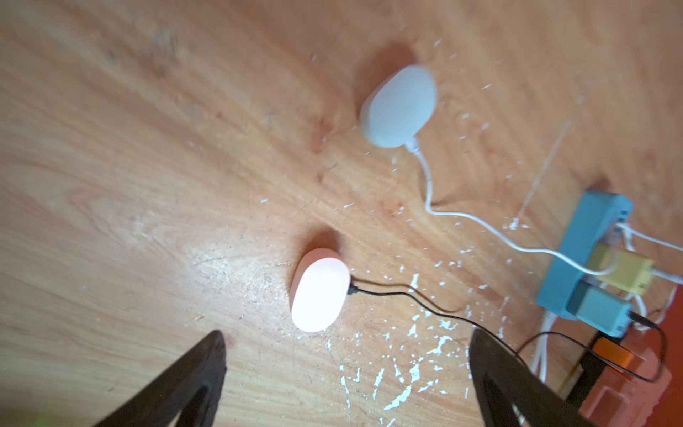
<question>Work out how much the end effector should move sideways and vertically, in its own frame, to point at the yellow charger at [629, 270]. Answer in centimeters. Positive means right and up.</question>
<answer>[31.2, -8.9]</answer>
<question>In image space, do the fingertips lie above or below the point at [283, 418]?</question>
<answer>above</answer>
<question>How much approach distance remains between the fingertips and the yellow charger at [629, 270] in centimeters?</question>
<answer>14.1</answer>
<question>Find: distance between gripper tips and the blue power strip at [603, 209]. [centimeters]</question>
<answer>37.6</answer>
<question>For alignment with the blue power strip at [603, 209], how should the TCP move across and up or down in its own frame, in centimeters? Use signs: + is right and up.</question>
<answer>[31.7, -4.8]</answer>
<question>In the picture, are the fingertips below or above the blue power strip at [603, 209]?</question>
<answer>below</answer>
